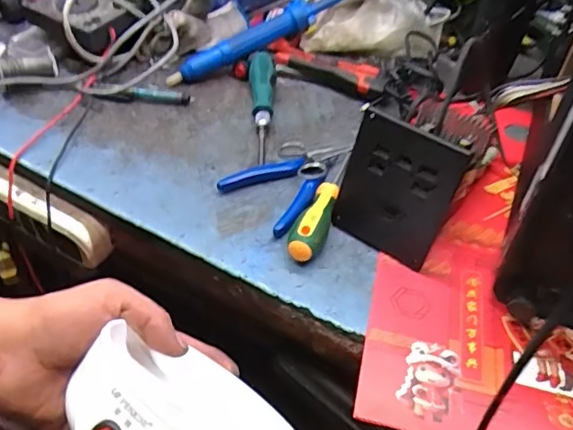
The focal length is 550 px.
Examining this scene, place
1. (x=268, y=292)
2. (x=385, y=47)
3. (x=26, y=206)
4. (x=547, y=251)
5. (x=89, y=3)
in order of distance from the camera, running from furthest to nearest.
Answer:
(x=385, y=47)
(x=89, y=3)
(x=26, y=206)
(x=268, y=292)
(x=547, y=251)

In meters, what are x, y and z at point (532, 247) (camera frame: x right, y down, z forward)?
(0.179, 0.024, 0.402)

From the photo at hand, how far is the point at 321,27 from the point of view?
2.176 feet

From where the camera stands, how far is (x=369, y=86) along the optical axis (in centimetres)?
62.1

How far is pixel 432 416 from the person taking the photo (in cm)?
36.5

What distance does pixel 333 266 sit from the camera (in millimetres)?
456

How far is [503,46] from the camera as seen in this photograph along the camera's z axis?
1.979 feet

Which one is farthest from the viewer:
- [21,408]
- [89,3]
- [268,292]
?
[89,3]

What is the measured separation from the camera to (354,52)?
26.76 inches

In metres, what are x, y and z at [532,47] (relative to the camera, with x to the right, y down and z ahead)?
(0.335, -0.228, 0.756)

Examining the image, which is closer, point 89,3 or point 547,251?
point 547,251

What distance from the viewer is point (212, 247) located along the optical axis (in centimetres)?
46.4

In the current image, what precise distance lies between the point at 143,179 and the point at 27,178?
121mm

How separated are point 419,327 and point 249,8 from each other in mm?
486

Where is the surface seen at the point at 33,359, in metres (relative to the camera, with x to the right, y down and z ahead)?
(-0.158, 0.090, 0.338)

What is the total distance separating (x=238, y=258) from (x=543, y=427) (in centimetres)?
25.2

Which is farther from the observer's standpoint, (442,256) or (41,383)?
(442,256)

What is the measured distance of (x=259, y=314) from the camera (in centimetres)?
48.0

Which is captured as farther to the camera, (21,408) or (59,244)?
(59,244)

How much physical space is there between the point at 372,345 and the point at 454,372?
6.0 cm

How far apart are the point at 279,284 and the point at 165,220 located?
123mm

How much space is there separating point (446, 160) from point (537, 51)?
0.455 m

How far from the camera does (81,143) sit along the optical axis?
0.549 metres
